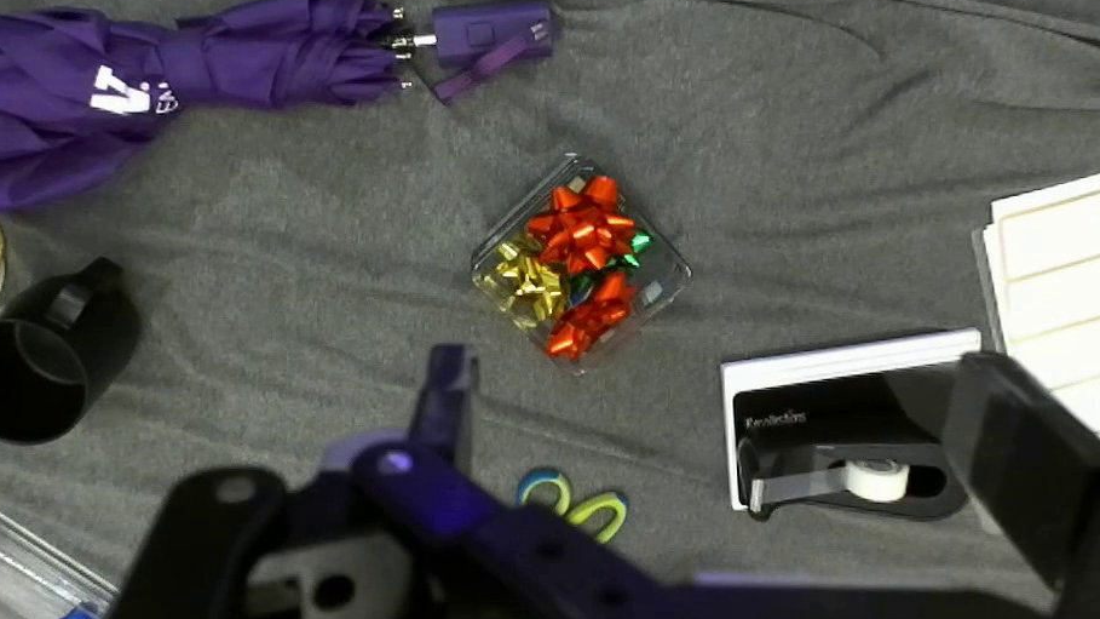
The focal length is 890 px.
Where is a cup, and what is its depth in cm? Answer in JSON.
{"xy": [33, 365], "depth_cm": 59.3}
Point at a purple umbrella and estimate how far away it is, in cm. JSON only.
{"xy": [11, 104], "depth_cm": 49.9}
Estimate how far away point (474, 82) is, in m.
0.575
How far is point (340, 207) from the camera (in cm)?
60.7
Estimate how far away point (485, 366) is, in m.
0.655
